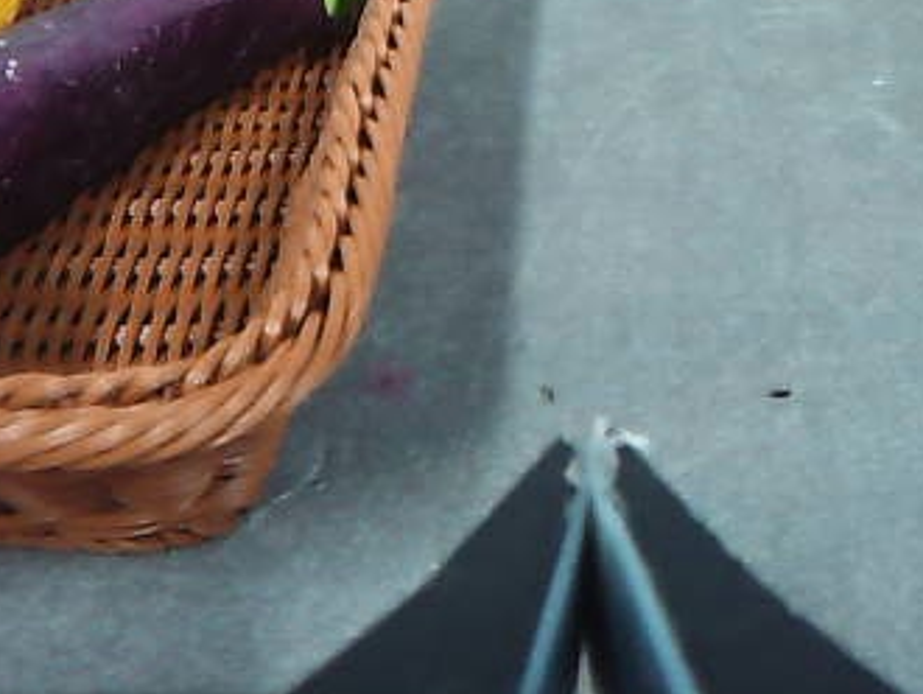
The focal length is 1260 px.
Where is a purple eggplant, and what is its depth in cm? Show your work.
Location: (43, 107)
Opposite edges: (75, 2), (159, 134)
Span in the image = sqrt((159 - 75)^2 + (134 - 2)^2) = 156 px
Physical span ≈ 3.7 cm
Distance = focal length * physical span / span in the image = 1260 * 3.7 / 156 = 29.9 cm
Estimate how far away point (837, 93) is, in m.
0.385
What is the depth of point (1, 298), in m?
0.288
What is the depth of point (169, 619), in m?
0.231
